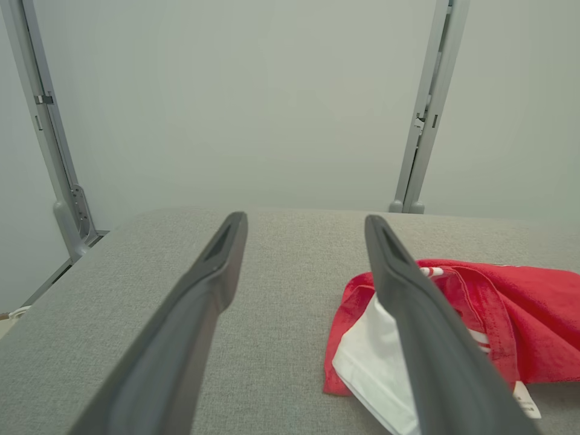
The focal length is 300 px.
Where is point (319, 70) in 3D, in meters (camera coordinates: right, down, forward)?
(0.076, -0.374, 0.738)

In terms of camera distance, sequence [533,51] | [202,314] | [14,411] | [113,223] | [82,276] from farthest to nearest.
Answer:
[113,223]
[533,51]
[82,276]
[14,411]
[202,314]

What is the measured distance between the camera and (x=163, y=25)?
2.277ft

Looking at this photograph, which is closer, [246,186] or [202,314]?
[202,314]

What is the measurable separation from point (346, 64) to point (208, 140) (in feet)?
1.379

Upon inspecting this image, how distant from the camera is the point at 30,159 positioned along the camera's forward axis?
2.219ft

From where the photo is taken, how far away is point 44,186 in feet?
2.392

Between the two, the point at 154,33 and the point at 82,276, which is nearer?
the point at 82,276

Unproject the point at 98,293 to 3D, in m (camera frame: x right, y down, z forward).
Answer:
(-0.224, 0.088, 0.347)

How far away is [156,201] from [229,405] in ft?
2.634

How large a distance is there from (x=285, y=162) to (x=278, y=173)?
4.2 cm

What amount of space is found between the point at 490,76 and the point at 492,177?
29.0 centimetres

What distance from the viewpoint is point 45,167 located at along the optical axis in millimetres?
725

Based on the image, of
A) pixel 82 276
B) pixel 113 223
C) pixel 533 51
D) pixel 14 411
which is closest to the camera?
pixel 14 411

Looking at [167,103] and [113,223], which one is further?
[113,223]

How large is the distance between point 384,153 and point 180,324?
0.853 metres

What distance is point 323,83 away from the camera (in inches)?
29.63

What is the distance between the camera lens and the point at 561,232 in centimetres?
50.9

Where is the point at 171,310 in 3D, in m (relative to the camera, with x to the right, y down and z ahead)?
(-0.028, 0.022, 0.070)

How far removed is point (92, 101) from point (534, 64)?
116.1cm

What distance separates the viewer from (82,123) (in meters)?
0.813

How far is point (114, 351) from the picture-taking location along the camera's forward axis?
0.277 metres

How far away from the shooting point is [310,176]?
87.8 centimetres
